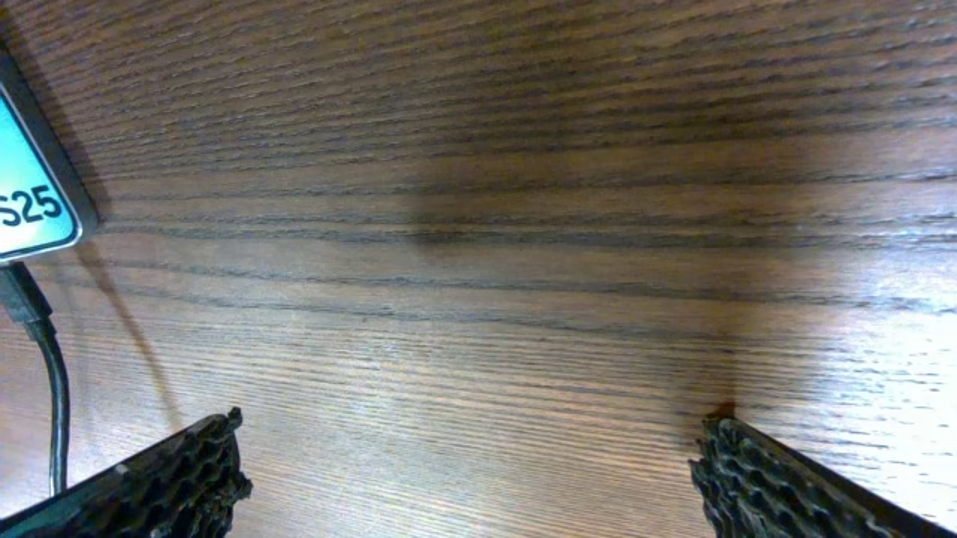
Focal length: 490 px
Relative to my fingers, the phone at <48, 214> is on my left.
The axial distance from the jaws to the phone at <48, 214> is 5.9 cm.
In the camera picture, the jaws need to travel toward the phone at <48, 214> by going up.
